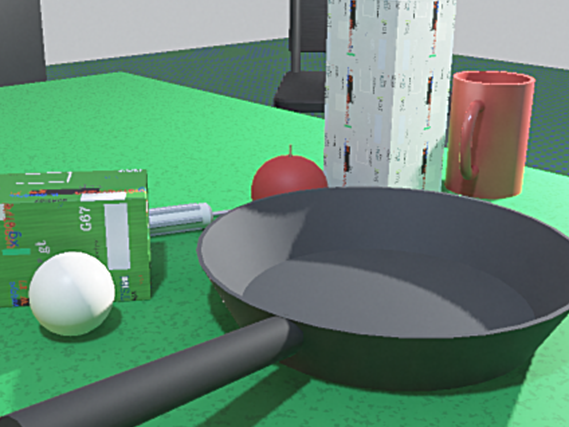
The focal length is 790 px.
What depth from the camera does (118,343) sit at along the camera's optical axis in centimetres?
46.5

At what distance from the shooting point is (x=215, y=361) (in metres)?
0.344

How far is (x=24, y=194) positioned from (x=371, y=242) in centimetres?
25.4

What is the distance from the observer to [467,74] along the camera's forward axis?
2.458 ft

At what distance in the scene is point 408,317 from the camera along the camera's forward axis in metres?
0.493

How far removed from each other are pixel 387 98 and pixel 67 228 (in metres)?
0.266

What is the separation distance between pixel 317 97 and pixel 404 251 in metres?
1.326

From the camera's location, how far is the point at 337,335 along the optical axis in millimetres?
393

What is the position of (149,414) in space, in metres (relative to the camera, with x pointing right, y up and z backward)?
(-0.053, -0.079, -0.309)

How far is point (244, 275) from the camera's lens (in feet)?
1.755

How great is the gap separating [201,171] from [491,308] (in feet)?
1.231

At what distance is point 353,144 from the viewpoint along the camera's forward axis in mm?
651

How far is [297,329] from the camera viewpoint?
400 mm

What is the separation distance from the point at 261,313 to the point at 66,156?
495 millimetres

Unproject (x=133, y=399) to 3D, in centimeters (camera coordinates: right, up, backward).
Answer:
(-5.8, -7.1, -30.1)

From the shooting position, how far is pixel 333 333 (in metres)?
0.393

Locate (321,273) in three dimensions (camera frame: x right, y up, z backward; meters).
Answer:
(0.026, -0.042, -0.554)
